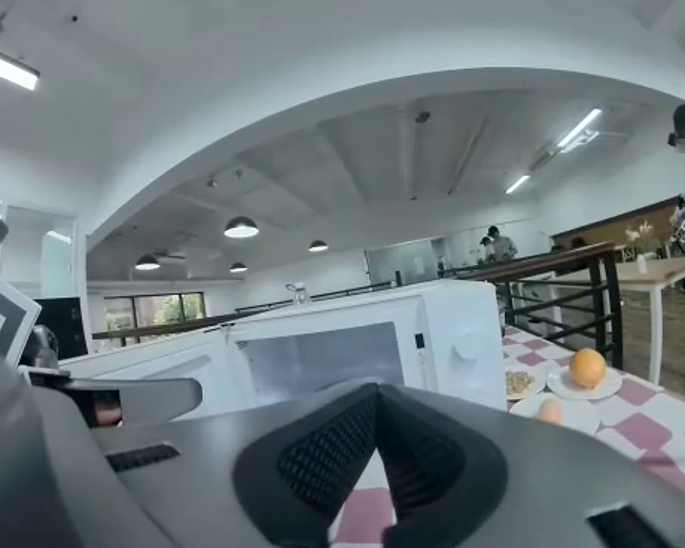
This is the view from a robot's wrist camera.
Estimate the true distance between the microwave near [349, 341] and the spot at [383, 139]. A rough figure will do. Approximately 3.2 metres
Estimate the true distance between the spot at [450, 402] and the spot at [191, 200]. A rough figure will do. Approximately 4.2 metres
Estimate the true distance between the spot at [389, 216] and the spot at [310, 142]. A rough figure will do. Approximately 2.4 metres
Estimate the true distance between the spot at [329, 233] and the spot at [530, 396]. A rough figure will do. Approximately 4.7 metres
closest to cam between the spot at [389, 216] and the microwave near [349, 341]? The microwave near [349, 341]
